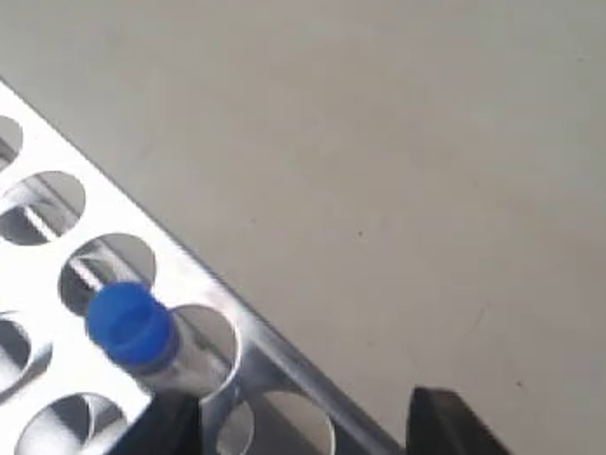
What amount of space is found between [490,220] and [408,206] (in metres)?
0.03

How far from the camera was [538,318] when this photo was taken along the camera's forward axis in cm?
26.4

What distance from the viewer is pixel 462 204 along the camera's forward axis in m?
0.29

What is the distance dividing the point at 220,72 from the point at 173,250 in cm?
17.1

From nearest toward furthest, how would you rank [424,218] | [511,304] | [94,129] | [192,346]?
[192,346] → [511,304] → [424,218] → [94,129]

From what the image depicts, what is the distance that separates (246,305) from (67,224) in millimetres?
49

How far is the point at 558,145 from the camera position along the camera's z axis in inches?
12.08

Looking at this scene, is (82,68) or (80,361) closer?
(80,361)

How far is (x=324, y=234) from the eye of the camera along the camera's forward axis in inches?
11.32

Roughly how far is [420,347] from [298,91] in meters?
0.12

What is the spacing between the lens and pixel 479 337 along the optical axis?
0.856ft

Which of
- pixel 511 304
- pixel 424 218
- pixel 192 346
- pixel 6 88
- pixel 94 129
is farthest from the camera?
pixel 94 129

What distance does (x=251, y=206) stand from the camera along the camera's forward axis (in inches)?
11.66

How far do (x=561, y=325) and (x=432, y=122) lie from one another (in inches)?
3.65

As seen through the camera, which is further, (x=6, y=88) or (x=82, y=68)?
(x=82, y=68)

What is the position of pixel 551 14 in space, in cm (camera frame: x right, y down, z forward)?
(10.1, -8.7, 35.0)

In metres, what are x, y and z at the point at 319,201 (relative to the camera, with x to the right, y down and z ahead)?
(0.006, -0.009, 0.296)

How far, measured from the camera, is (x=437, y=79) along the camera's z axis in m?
0.33

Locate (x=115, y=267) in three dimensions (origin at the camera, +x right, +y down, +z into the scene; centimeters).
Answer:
(-4.0, 0.9, 18.4)

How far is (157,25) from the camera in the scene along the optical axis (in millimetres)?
357

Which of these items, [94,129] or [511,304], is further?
[94,129]

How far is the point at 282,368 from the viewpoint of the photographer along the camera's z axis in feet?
0.53
